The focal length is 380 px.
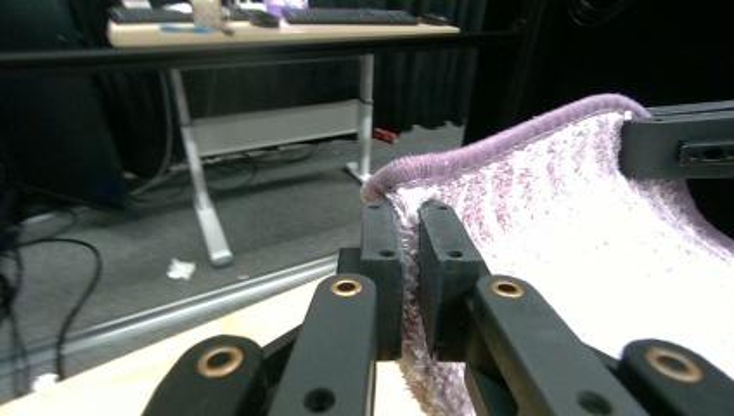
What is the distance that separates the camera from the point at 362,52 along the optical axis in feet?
3.21

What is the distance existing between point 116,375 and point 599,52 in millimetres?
1383

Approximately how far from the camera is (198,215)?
1471mm

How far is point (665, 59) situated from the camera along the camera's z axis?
3.280ft

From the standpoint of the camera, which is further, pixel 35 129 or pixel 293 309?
pixel 35 129

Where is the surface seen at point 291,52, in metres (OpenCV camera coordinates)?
(-0.179, -0.368, 0.886)

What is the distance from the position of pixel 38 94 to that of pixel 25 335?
0.72 meters

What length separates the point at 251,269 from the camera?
1.28 metres

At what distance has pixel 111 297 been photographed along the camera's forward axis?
114.9 cm

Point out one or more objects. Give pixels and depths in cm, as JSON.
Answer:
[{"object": "hem", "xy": [409, 215], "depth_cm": 9.8}]

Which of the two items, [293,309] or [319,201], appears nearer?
[293,309]

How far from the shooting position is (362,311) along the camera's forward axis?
0.213ft

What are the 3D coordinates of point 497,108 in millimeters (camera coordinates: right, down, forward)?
(473, -364, 1365)

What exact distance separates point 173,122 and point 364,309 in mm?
1805

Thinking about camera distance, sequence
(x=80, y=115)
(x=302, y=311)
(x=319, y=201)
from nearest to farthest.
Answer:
(x=302, y=311) < (x=80, y=115) < (x=319, y=201)

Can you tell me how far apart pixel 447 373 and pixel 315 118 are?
1.60 metres

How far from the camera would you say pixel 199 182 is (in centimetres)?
144.0

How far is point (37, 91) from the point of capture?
1.15 metres
